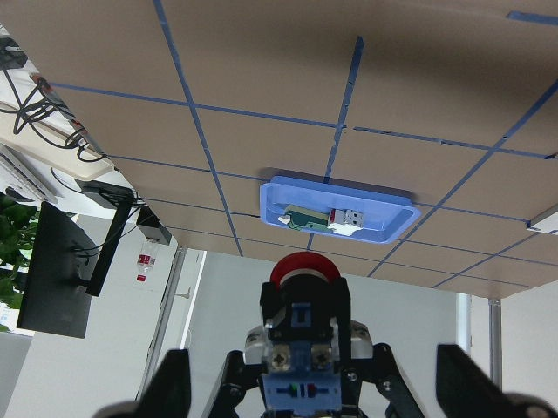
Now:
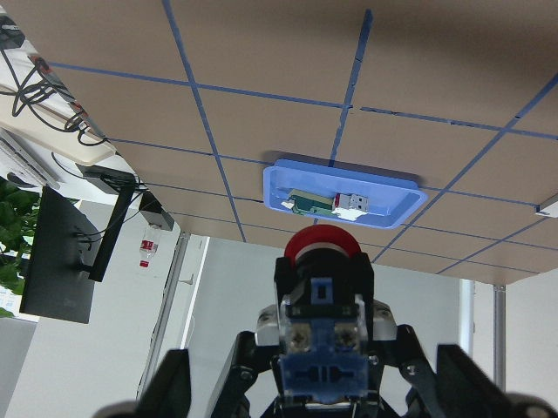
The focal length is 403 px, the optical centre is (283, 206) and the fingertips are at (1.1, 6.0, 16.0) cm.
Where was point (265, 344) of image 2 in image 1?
[252, 363]
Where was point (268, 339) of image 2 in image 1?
[254, 358]
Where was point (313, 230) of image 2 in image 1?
[297, 256]
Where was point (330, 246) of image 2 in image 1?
[312, 272]
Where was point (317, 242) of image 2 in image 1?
[301, 268]
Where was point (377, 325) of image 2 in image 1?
[355, 344]
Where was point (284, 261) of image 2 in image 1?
[269, 286]
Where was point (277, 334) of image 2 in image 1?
[261, 355]
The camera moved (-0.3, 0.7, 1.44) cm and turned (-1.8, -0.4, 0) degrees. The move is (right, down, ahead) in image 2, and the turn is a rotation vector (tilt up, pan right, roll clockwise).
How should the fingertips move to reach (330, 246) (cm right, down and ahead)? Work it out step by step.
In image 1: (312, 272)
Lens distortion: small, but there's too little parallax to triangulate reliably
Depth by eye ≈ 18.5 cm
Right of the camera = (x − centre x) × depth / focal length = (330 − 283) × 18.5 / 403 = 2.2 cm
Down from the camera = (y − centre y) × depth / focal length = (246 − 206) × 18.5 / 403 = 1.8 cm
Offset = (right, down, depth) − fingertips = (2.2, 1.8, 18.5) − (1.1, 6.0, 16.0) = (1.1, -4.2, 2.5) cm
Between the fingers? no
